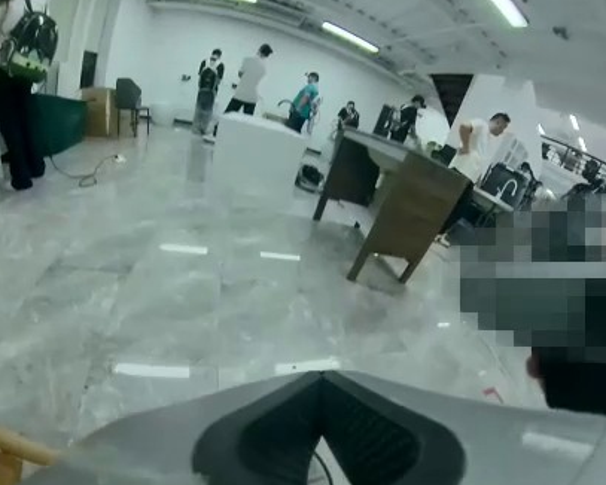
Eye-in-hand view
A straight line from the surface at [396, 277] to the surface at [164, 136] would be 390 cm long.
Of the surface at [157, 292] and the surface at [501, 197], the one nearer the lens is the surface at [157, 292].
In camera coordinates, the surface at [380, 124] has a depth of 116 cm.
